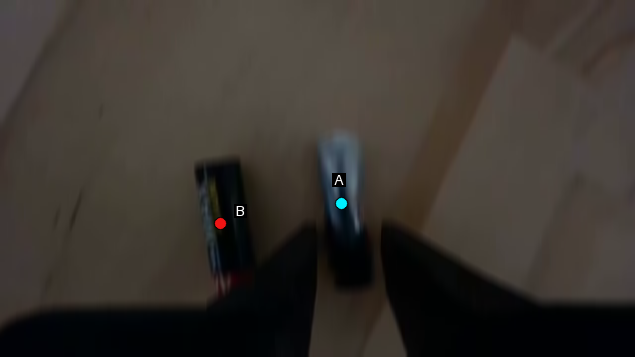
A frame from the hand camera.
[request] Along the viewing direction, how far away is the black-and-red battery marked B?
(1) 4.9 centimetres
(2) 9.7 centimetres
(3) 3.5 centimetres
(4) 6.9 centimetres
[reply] (2)
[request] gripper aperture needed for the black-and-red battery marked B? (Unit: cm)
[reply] 1.4 centimetres
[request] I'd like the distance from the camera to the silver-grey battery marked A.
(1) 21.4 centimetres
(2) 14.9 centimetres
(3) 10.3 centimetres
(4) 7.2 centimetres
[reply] (3)
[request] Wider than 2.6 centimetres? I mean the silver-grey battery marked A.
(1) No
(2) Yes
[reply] (1)
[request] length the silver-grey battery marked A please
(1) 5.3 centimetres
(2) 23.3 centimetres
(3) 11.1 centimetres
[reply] (1)
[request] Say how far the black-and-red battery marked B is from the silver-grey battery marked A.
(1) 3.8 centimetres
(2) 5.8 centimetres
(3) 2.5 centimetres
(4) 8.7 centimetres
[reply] (1)
